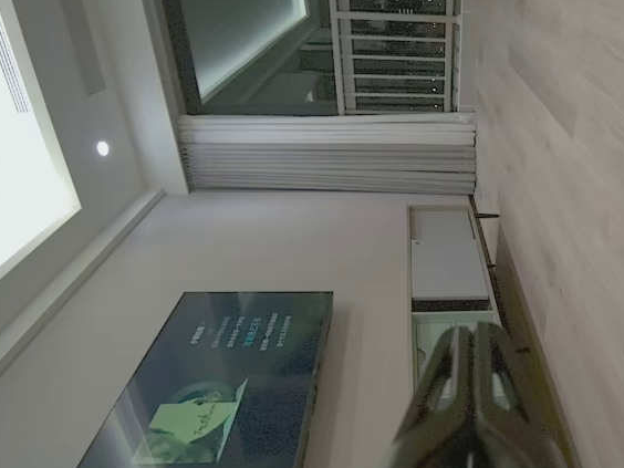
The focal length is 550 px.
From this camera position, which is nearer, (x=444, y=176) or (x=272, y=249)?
(x=272, y=249)

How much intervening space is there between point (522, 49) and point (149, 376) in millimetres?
1974

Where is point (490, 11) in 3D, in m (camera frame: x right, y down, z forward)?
(1.034, -1.321, 3.157)

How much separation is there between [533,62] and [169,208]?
102.94 inches

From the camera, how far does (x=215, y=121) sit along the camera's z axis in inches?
160.00

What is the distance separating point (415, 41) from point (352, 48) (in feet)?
1.51

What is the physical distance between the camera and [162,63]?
4.00 metres

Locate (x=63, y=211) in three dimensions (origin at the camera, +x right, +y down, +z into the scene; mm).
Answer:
(-1299, -112, 3472)

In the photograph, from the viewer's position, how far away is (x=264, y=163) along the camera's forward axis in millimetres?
4039

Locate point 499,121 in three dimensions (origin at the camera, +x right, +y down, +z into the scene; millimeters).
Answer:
(995, -615, 2871)

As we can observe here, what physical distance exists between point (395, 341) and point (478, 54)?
2.33 m

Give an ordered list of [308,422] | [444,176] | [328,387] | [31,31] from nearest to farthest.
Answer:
1. [308,422]
2. [328,387]
3. [31,31]
4. [444,176]

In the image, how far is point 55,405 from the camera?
231.3 centimetres

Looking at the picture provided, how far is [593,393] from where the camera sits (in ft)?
4.51

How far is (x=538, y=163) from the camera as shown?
200.8cm

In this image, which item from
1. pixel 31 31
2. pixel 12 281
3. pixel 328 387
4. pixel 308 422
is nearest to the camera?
pixel 308 422

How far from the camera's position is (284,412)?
1926mm

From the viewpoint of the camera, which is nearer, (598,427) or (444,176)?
(598,427)

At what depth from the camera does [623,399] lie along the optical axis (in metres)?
1.15

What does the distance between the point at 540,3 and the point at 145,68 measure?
8.920 feet

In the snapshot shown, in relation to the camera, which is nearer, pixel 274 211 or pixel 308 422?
pixel 308 422

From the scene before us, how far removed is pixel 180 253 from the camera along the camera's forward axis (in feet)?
10.99

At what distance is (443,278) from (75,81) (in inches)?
101.47
